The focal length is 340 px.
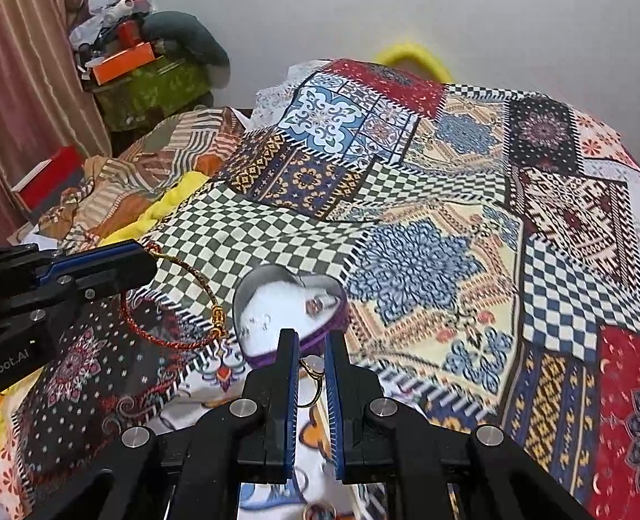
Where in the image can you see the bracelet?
(171,303)

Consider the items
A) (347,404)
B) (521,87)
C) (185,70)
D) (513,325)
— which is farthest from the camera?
(185,70)

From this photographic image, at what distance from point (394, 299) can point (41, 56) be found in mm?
1940

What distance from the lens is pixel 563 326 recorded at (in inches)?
9.89

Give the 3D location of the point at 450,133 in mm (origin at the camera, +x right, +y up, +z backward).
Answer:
(240, 230, -569)

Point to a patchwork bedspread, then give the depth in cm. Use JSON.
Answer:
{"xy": [455, 234], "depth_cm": 34.7}

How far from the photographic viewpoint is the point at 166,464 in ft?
0.20

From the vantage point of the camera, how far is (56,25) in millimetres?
1043

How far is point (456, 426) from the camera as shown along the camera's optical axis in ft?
0.66

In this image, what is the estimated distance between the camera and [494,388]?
0.22 meters

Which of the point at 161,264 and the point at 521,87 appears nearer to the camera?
the point at 161,264

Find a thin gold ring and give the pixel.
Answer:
(314, 376)

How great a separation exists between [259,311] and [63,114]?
1.77 m

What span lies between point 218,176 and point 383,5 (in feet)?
3.41

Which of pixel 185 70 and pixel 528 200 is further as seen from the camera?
pixel 185 70

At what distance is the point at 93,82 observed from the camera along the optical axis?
121.0 centimetres

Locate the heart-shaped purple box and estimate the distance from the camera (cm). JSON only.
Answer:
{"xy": [286, 317], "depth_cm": 29.1}

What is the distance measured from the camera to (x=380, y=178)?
49.8 cm

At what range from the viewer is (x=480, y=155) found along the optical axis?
1.755 ft

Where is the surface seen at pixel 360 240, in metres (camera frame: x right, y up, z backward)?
(0.042, 0.020, -0.358)

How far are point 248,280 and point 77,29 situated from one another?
6.390ft
